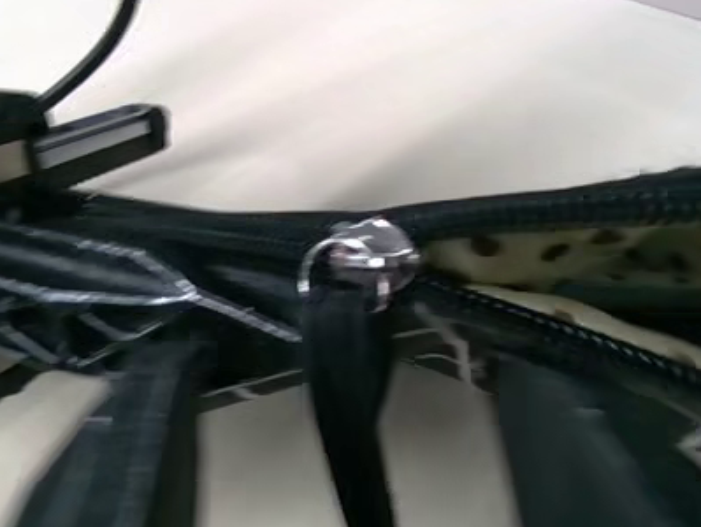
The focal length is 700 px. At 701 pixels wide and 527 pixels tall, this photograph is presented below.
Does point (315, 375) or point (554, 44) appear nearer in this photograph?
point (315, 375)

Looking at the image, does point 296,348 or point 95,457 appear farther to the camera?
point 296,348

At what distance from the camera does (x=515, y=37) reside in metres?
0.299

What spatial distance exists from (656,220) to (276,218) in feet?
0.161

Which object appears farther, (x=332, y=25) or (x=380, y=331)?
(x=332, y=25)

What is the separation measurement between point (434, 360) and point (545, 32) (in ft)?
0.771

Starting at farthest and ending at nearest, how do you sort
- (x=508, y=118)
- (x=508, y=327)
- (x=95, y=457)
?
1. (x=508, y=118)
2. (x=508, y=327)
3. (x=95, y=457)

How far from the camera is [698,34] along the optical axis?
0.925ft

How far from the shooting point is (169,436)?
0.228ft

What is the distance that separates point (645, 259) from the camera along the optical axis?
0.093 m

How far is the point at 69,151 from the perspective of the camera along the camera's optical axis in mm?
150

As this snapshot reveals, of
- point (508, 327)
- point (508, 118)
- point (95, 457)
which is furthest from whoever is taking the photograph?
point (508, 118)

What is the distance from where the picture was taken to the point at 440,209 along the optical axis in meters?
0.092

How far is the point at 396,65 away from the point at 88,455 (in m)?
0.256

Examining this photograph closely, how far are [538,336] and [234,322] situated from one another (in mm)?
40

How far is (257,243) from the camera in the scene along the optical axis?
95 mm

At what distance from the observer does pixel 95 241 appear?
0.340ft

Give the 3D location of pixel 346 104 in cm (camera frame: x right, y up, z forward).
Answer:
(-0.2, 6.4, 28.1)

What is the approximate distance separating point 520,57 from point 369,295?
23.2 centimetres

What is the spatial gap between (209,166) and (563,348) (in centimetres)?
19.8

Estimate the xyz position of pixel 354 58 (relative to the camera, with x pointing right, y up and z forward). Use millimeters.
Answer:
(1, 88, 304)

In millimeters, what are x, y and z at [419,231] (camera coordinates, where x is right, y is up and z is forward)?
(9, 4, 92)

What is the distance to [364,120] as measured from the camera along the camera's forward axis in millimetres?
273
